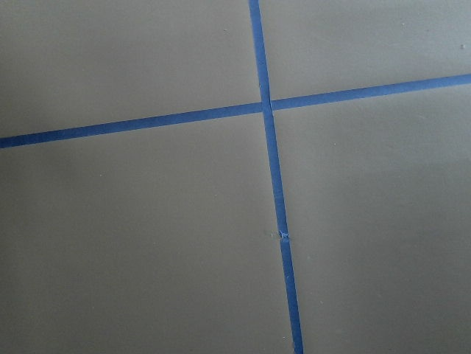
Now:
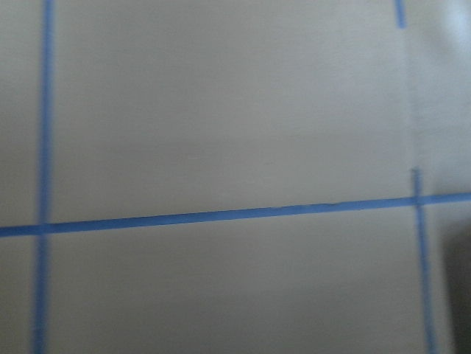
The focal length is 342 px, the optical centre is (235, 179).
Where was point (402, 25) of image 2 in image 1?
out of view
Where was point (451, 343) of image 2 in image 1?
out of view
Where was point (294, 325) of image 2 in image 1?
out of view
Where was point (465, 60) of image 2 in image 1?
out of view
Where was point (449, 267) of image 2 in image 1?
out of view
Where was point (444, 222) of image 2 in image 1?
out of view
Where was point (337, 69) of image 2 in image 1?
out of view
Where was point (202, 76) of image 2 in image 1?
out of view
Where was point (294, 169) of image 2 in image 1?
out of view
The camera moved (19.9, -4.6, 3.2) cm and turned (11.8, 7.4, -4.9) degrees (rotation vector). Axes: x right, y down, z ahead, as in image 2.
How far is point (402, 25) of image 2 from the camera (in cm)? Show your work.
In image 1: out of view, so can't triangulate
Depth by eye ≈ 41.8 cm
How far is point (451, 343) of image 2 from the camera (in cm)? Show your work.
In image 1: out of view, so can't triangulate
Depth by eye ≈ 36.9 cm
